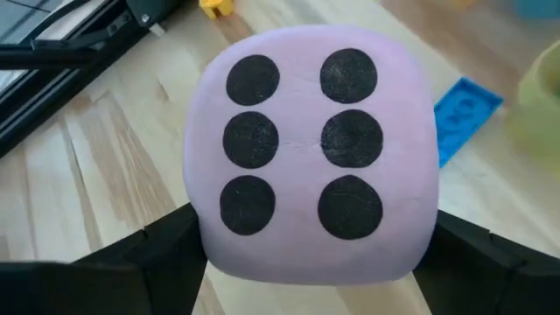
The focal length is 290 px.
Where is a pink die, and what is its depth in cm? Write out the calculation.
Pixel: (310, 171)
Endpoints: (311, 26), (311, 283)
Span in pixels = 283 - 26 = 257 px
True span ≈ 7.5 cm
Distance from the camera = focal length · true span / span in pixels = 290 · 7.5 / 257 = 8.5 cm
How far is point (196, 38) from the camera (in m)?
0.321
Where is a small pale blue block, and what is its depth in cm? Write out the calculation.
Pixel: (469, 103)
Endpoints: (439, 102), (473, 134)
Span in pixels = √((473 - 439)² + (134 - 102)²) = 47 px
True span ≈ 3.2 cm
Distance from the camera = focal length · true span / span in pixels = 290 · 3.2 / 47 = 19.7 cm
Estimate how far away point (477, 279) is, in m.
0.067
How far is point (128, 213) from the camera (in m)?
0.284
